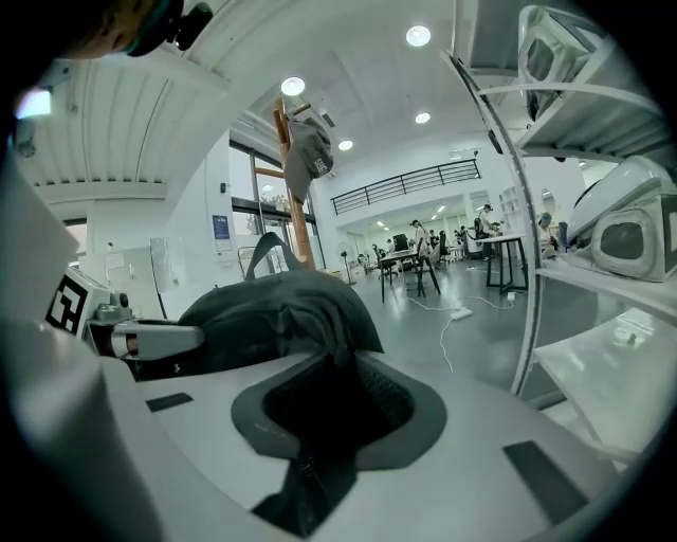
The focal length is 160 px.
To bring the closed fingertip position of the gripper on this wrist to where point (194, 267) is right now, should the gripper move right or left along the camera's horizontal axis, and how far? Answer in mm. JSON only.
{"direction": "left", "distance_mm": 2226}

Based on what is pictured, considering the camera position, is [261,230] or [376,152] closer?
[261,230]

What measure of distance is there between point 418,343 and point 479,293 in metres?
1.397

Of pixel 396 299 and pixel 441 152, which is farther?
pixel 441 152

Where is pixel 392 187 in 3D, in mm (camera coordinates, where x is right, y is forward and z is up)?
(1876, 5291, 3039)

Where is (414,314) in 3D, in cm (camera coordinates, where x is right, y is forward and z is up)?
(94.2, 192.9, -56.7)

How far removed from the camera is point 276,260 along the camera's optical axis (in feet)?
12.544

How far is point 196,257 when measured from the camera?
1.966m

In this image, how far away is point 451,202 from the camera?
15.528 feet

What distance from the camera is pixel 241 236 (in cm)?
293.0

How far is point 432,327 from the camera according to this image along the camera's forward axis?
1.500 m

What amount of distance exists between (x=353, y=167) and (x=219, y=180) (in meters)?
4.913

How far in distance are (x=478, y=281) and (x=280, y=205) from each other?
503.3cm

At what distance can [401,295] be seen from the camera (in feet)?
9.324

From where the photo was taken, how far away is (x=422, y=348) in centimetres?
123.1

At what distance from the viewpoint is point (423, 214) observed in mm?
5225

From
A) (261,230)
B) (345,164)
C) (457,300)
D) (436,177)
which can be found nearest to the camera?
(457,300)

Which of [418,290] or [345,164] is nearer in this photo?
[418,290]

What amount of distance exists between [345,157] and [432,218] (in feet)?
13.064

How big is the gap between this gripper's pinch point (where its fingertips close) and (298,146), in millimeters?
410

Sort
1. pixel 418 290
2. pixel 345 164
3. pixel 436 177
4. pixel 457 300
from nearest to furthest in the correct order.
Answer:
pixel 457 300, pixel 418 290, pixel 436 177, pixel 345 164

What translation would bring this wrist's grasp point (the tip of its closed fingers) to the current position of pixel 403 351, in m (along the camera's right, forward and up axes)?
(0.560, 1.178, -0.668)

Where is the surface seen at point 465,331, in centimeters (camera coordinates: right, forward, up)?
(115.5, 121.0, -56.3)

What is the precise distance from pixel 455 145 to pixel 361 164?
3.578m

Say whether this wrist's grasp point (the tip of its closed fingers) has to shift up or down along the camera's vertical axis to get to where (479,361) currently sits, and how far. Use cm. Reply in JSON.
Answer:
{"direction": "down", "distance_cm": 58.0}

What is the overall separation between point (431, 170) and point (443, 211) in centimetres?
151.7

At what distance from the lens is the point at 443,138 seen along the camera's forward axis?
13.442 ft
